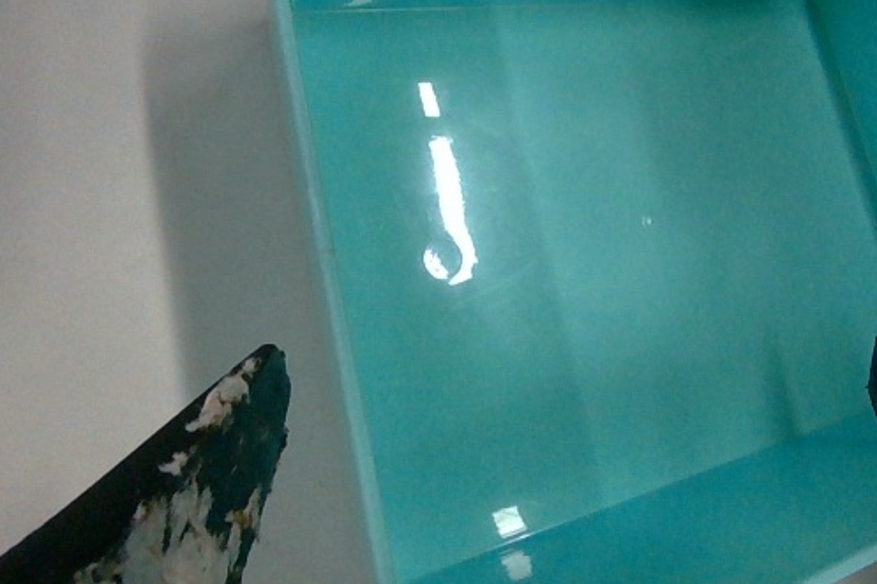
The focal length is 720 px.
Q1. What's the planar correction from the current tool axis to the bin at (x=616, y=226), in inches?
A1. right 1.2 inches, then down 3.8 inches

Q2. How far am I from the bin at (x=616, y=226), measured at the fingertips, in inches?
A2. about 8.5 inches

